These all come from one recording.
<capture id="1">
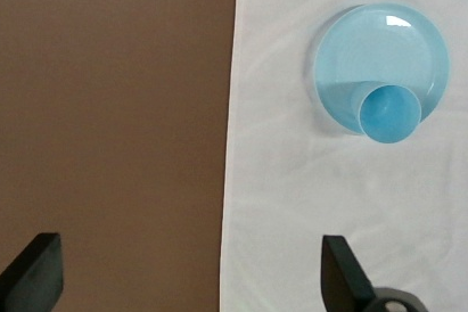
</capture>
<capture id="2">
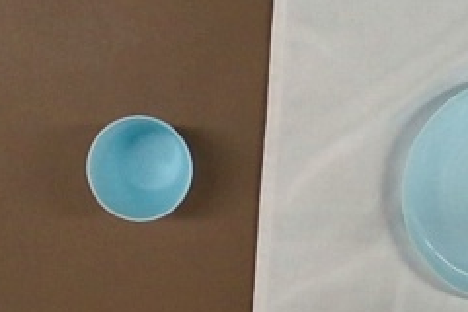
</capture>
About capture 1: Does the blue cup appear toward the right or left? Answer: right
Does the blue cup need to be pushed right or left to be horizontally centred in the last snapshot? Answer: right
